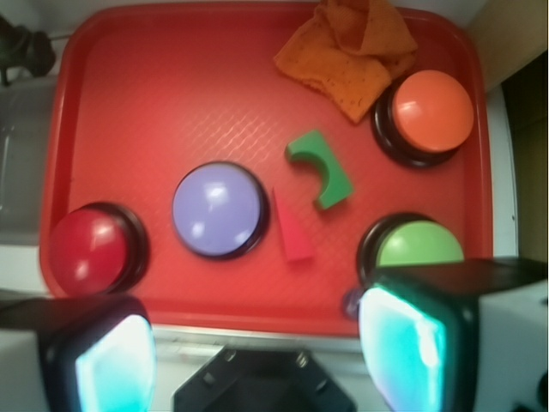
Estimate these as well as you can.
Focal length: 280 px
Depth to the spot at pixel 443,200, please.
25.6 centimetres
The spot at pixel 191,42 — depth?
27.3 centimetres
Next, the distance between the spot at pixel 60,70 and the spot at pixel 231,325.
29.6 centimetres
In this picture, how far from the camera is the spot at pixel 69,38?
26.8 centimetres
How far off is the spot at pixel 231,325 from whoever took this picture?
24.4 centimetres
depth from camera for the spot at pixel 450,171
25.8 centimetres
